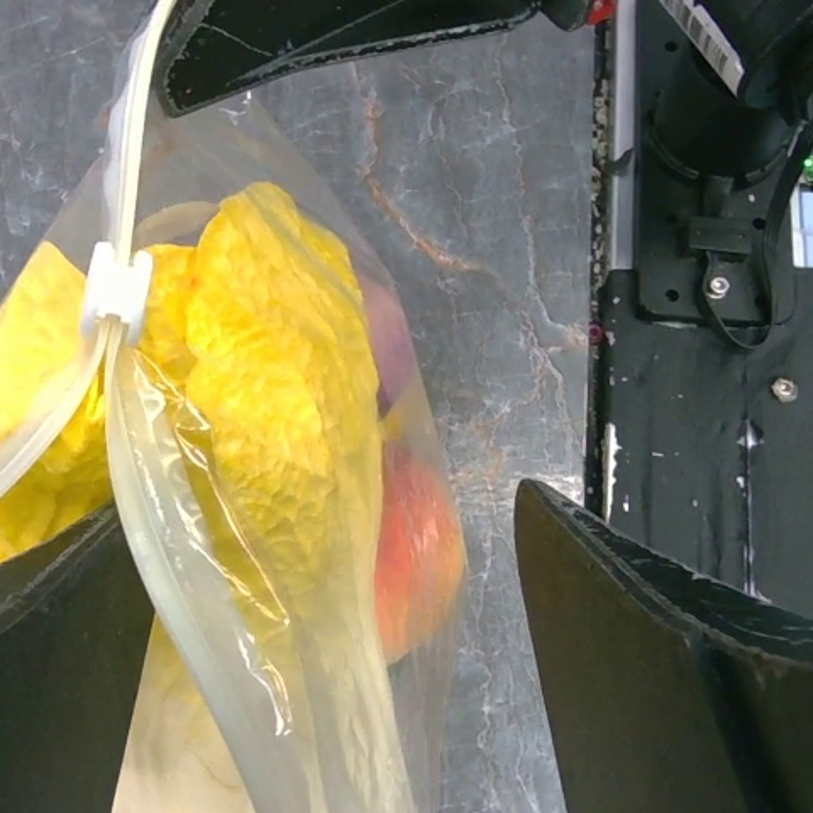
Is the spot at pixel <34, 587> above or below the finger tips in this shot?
Below
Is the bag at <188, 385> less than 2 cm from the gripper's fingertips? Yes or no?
No
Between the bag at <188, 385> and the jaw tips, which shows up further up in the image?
The bag at <188, 385>
